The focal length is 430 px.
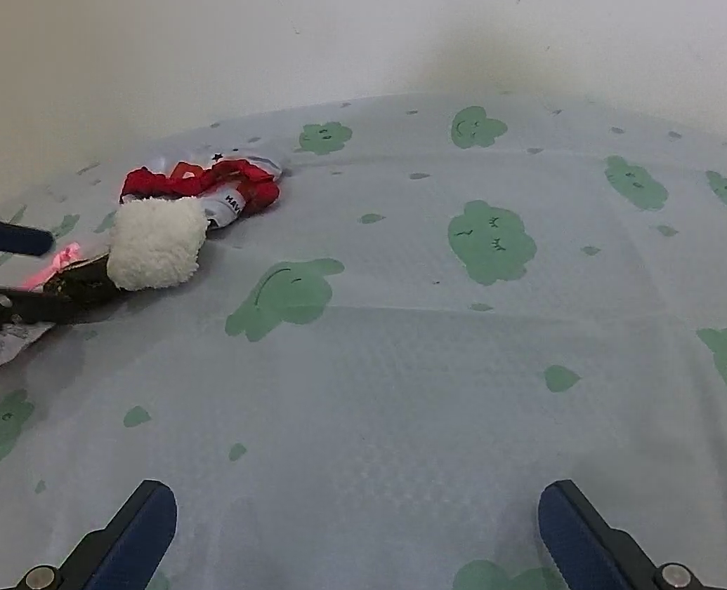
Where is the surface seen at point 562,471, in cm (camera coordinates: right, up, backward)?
(6.2, -5.3, -11.6)

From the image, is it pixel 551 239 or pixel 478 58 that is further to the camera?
pixel 478 58

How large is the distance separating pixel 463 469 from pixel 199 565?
0.292 feet

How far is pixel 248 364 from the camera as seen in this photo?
0.559 feet

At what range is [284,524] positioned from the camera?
0.383 ft

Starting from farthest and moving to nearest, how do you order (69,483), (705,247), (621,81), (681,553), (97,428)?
(621,81) > (705,247) > (97,428) > (69,483) > (681,553)

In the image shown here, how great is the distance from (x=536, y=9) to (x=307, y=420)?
381 millimetres

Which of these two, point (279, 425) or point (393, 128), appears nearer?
point (279, 425)

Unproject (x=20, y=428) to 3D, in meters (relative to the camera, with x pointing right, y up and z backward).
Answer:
(-0.177, -0.060, -0.162)

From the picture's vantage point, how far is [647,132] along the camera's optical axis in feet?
0.992

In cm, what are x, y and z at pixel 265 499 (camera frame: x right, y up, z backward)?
(-3.1, -6.4, -12.4)

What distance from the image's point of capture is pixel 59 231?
35.0 cm

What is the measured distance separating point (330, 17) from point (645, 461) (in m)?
0.410

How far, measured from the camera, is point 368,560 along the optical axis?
0.344 ft

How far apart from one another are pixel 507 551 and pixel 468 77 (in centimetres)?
38.5

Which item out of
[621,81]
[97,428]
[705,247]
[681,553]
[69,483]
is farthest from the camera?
[621,81]

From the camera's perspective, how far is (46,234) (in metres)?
0.227

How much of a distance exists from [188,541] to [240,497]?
0.077 feet

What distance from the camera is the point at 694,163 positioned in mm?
263

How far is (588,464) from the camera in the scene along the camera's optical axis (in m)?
0.115

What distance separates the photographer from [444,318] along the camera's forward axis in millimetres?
174

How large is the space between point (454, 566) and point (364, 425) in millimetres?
57

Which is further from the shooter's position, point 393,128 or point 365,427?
point 393,128
